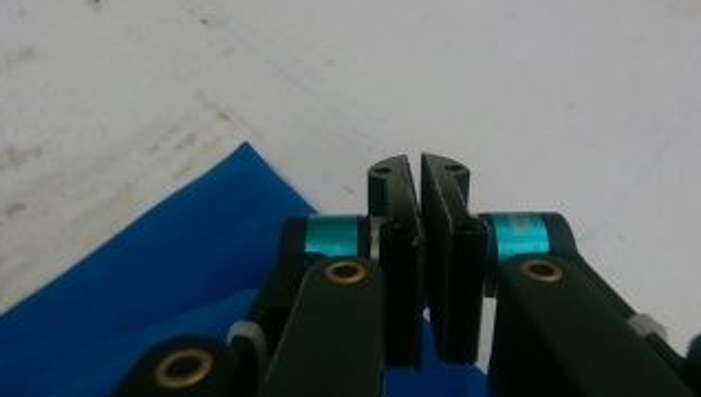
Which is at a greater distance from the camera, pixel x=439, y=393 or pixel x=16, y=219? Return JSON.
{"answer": "pixel x=16, y=219"}
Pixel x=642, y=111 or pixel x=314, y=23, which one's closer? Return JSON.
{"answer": "pixel x=642, y=111"}
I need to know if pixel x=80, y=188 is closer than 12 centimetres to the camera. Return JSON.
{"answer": false}
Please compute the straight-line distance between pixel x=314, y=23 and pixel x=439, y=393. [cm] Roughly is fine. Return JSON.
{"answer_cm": 20}
